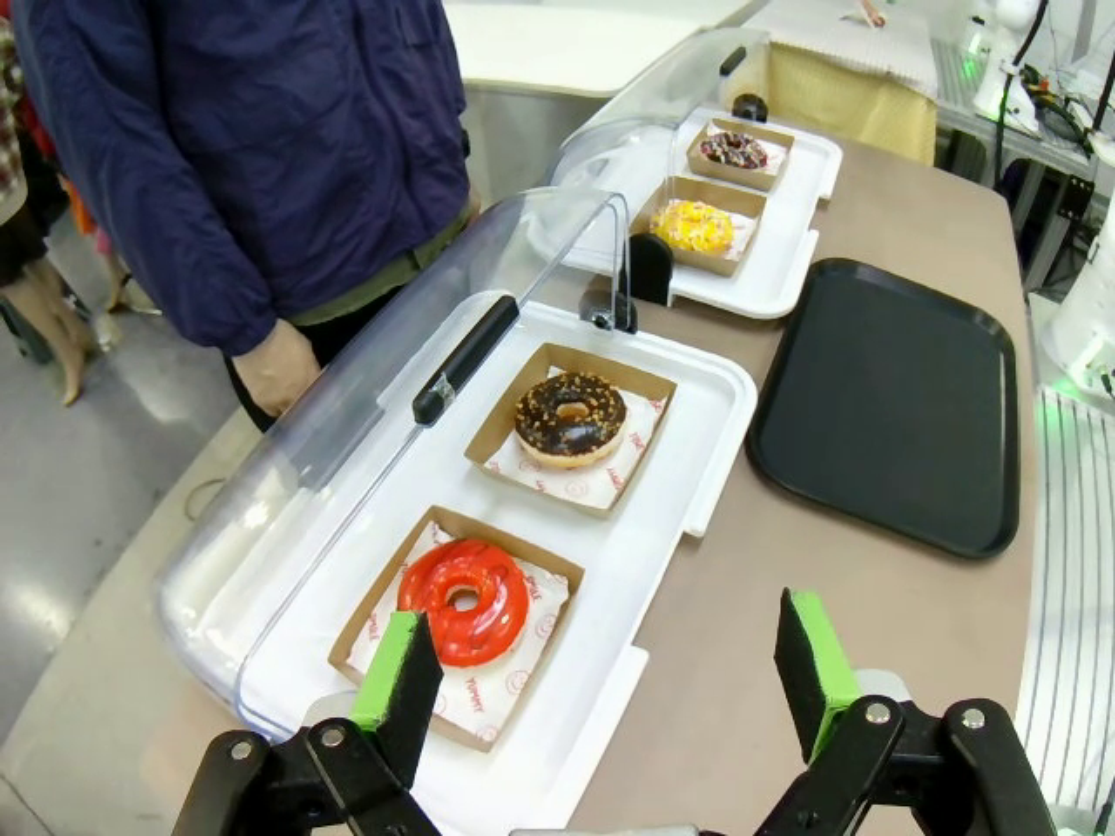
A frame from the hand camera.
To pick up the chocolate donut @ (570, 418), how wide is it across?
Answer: 8.8 cm.
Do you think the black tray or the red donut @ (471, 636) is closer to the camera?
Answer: The red donut.
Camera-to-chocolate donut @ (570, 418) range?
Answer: 51.5 cm.
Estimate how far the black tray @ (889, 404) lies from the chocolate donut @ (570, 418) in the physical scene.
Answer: 31.1 cm.
